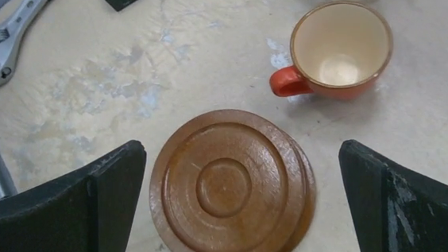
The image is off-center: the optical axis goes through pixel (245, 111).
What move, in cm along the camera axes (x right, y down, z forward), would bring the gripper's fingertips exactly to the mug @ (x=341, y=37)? 6.4, -6.3, 7.6
